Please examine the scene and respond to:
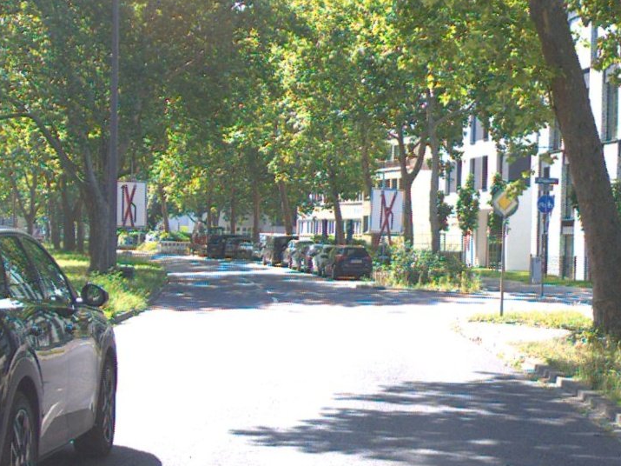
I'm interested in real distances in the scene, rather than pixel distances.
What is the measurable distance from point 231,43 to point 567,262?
2073cm

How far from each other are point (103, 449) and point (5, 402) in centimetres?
275

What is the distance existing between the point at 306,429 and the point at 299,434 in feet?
0.63

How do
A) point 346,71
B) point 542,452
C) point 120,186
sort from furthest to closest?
point 346,71, point 120,186, point 542,452

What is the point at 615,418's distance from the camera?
514 inches

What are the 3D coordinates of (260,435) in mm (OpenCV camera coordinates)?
(-429, 1646, 12038)

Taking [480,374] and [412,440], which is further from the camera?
[480,374]

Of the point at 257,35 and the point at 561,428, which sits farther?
the point at 257,35

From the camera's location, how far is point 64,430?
29.4 feet

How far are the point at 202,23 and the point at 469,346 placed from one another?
3369cm

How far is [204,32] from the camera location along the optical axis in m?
53.0

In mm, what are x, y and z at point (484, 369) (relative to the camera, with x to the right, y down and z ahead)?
(2332, 1738, 18733)

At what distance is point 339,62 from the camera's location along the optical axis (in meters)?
62.3

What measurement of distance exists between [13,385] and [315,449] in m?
4.15

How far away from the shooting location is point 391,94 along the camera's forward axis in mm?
58854

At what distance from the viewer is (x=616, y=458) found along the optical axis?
10457mm

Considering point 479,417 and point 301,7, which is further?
point 301,7

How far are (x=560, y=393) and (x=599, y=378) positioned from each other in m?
0.50

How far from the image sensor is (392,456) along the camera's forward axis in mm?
10666

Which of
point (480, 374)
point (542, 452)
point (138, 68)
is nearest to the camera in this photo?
point (542, 452)

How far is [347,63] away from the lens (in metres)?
63.3

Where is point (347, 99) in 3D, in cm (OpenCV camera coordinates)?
(176, -590, 6534)

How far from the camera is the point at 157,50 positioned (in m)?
50.2
